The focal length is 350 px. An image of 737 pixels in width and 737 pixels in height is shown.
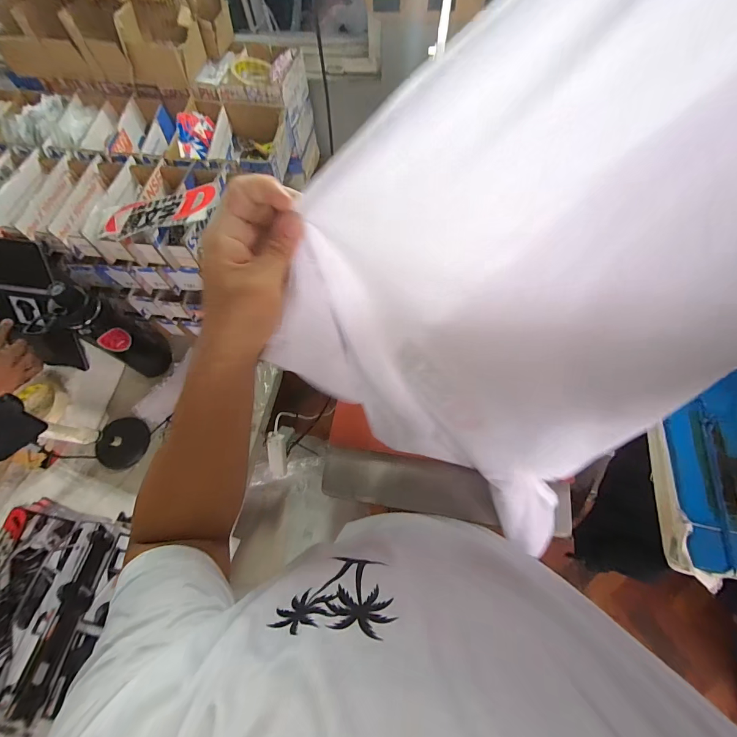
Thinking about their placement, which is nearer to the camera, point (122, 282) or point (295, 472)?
point (122, 282)

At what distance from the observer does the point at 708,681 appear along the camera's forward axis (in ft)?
3.700

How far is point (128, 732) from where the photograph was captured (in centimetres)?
17.0

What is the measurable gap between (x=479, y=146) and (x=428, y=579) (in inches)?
11.48

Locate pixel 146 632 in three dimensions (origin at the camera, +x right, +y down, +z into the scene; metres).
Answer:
(-0.144, 0.171, 0.225)

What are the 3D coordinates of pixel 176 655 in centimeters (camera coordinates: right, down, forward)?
(-11.3, 17.0, 20.5)

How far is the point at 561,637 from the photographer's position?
0.213 meters

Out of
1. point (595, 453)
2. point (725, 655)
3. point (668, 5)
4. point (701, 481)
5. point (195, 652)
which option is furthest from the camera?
point (725, 655)

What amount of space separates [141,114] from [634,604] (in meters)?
2.028

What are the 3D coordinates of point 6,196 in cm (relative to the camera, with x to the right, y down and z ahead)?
(-65.3, -31.0, 62.8)

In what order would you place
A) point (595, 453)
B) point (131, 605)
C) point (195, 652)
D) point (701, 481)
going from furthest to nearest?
point (701, 481), point (595, 453), point (131, 605), point (195, 652)

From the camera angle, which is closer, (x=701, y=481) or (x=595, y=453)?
(x=595, y=453)

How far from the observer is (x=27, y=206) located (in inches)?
23.56

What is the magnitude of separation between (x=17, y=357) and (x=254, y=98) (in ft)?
2.203

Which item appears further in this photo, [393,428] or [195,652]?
[393,428]

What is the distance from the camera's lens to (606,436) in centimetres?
36.5

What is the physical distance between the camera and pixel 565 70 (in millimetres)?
145

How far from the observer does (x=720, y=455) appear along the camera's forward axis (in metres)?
0.505

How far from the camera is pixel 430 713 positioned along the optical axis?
176 mm

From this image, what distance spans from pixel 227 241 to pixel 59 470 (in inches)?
31.43

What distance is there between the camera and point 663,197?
0.175m

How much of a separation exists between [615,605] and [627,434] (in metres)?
1.340

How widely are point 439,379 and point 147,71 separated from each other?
0.823m
